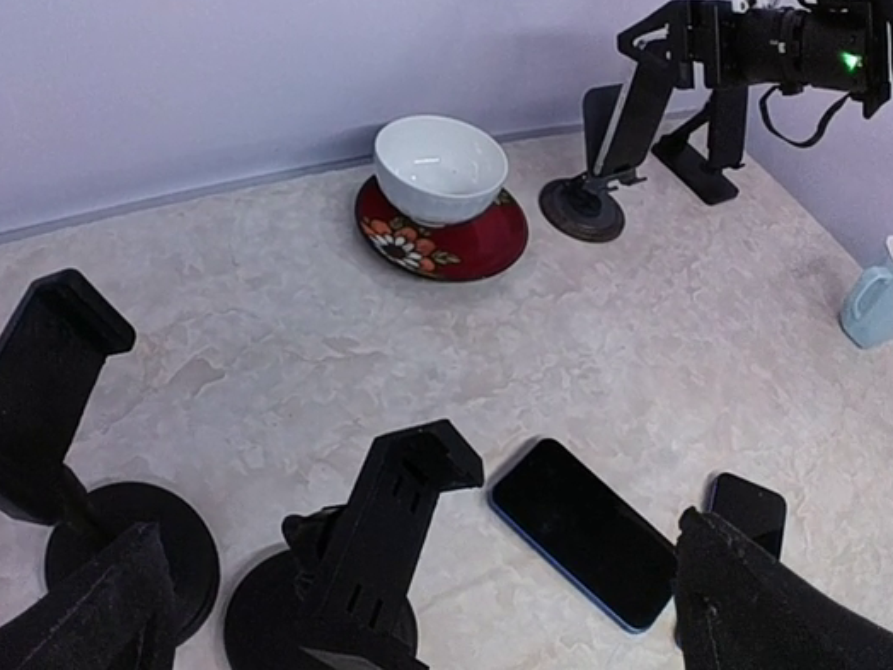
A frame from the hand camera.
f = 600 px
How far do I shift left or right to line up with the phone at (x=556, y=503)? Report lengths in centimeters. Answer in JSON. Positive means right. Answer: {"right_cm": 9.5}
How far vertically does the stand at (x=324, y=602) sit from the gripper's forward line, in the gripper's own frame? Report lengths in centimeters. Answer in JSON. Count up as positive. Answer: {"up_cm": -4.4}
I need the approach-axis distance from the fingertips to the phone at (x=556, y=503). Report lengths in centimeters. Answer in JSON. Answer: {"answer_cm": 20.5}
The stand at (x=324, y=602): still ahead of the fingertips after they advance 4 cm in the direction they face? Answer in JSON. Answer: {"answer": false}
